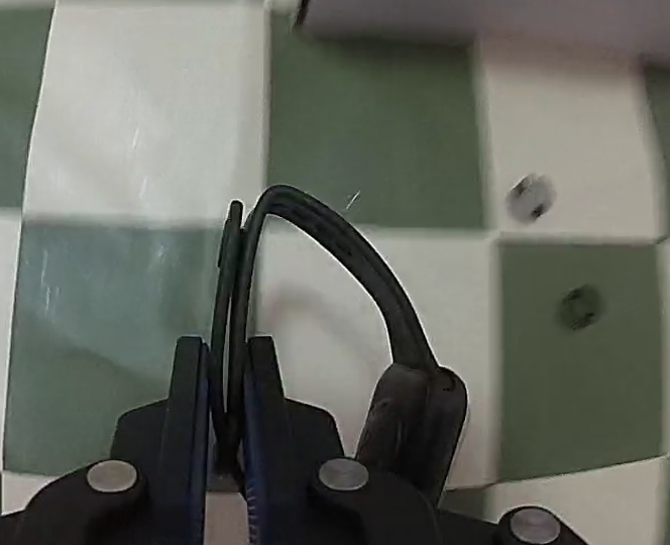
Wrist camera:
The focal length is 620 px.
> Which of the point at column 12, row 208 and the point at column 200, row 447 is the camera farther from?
the point at column 12, row 208
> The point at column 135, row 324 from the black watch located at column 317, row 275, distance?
2.3 inches
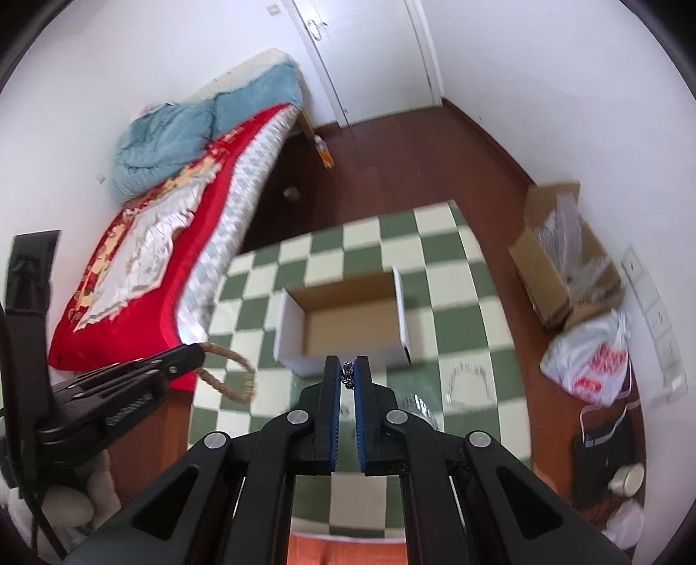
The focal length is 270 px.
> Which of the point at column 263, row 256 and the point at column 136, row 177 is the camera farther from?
the point at column 136, row 177
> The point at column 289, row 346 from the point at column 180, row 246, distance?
22.7 inches
